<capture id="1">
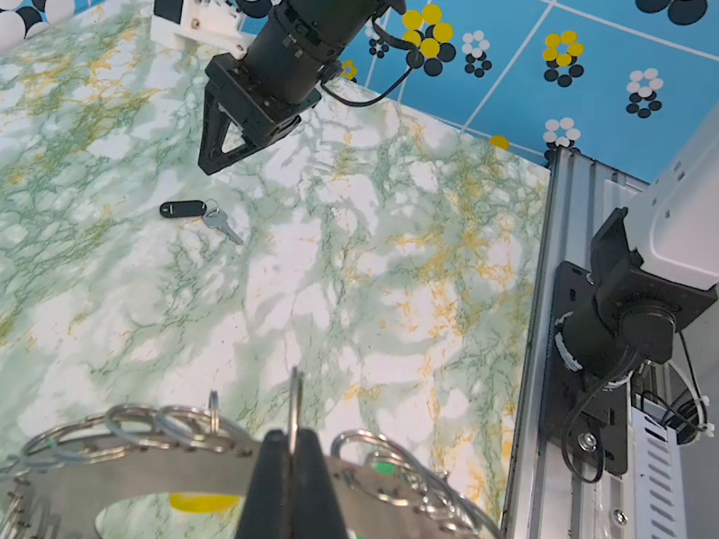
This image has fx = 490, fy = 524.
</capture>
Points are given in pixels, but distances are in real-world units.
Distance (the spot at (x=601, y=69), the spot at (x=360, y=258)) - 16.0in
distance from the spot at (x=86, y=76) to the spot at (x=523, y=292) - 22.8in
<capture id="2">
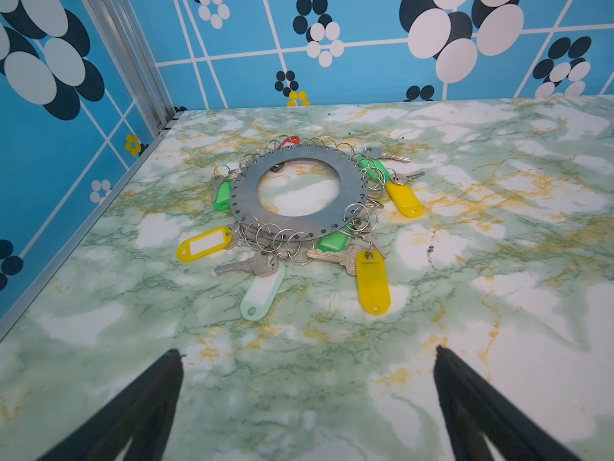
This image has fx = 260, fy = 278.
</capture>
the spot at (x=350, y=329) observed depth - 7.0in
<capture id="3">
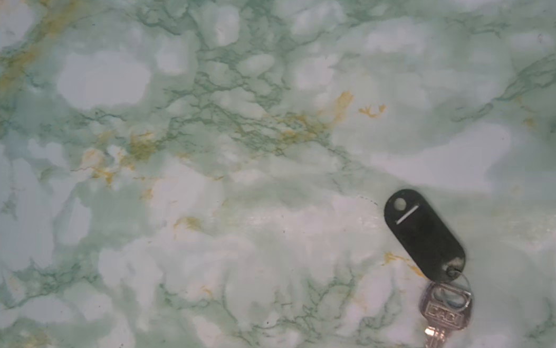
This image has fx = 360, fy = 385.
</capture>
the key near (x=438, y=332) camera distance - 6.2in
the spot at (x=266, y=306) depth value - 8.0in
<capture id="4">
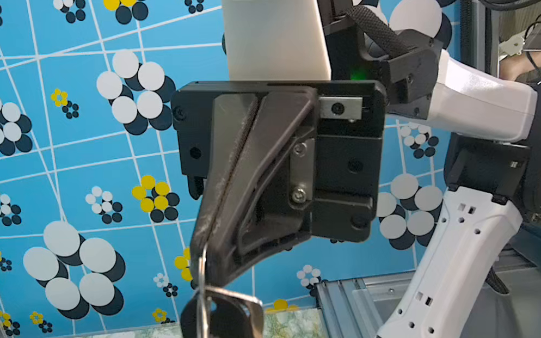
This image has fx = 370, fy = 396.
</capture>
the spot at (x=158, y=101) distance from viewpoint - 24.5in
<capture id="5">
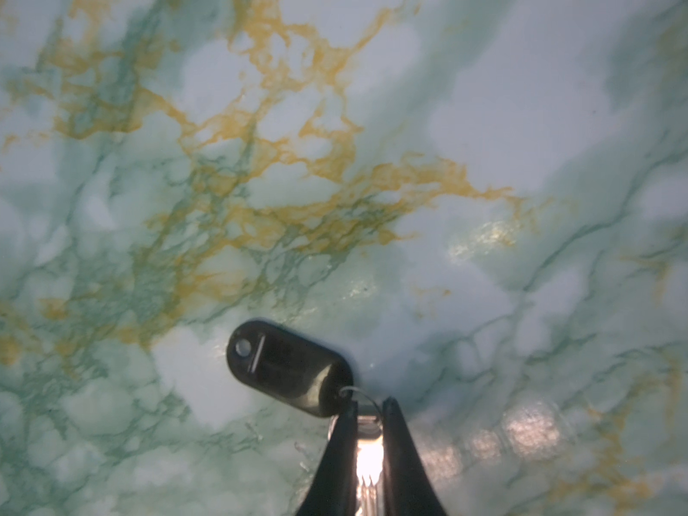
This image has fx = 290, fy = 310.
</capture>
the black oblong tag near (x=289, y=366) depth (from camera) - 4.1in
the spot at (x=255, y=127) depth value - 4.0in
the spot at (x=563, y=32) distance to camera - 3.0in
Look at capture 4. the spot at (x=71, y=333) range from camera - 30.3in
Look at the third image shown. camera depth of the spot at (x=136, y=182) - 9.9in
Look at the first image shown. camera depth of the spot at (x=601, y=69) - 25.6in
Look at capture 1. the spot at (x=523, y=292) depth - 22.2in
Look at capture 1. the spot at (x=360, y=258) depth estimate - 20.7in
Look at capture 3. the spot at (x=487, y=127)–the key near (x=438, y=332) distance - 3.8in
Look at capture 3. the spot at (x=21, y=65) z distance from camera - 12.1in
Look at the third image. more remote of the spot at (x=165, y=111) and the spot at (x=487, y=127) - The spot at (x=165, y=111)
